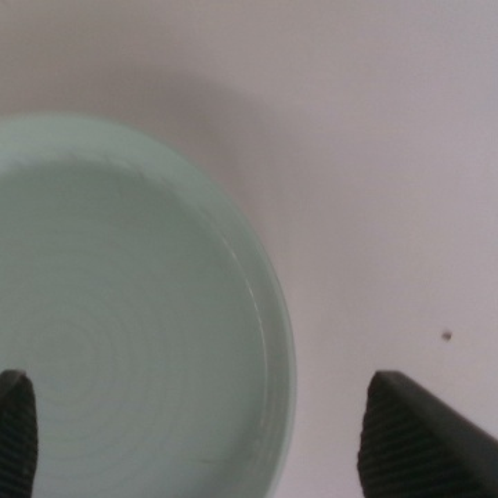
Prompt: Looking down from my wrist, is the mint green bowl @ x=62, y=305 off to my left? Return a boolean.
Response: True

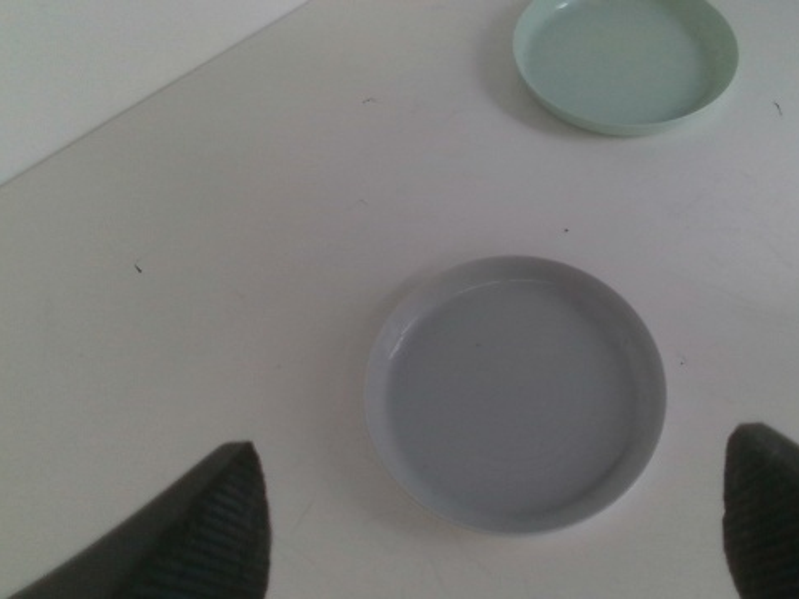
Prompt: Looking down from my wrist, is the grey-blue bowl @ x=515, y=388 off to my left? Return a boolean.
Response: False

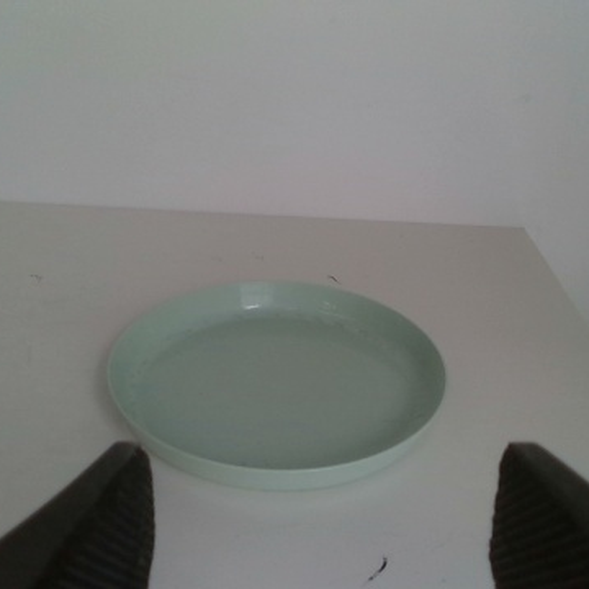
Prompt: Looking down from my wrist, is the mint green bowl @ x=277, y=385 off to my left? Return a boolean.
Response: True

